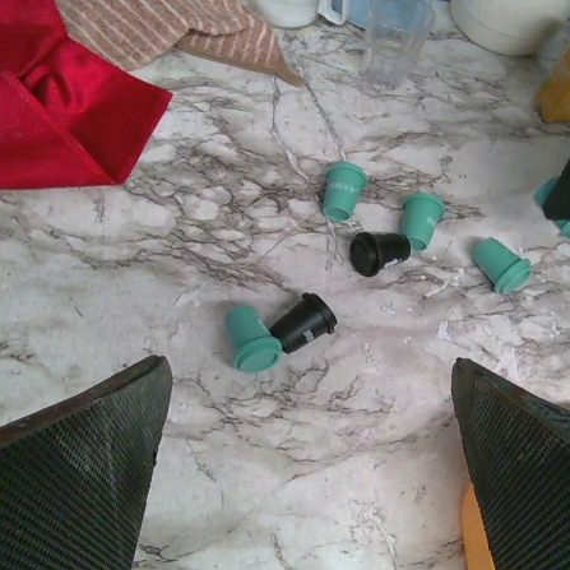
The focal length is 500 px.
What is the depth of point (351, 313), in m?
0.397
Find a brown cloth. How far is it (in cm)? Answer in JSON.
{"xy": [129, 32], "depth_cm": 46.0}
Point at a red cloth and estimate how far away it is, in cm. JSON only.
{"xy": [15, 107], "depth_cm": 37.0}
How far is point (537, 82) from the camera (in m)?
0.559
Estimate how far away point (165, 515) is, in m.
0.315
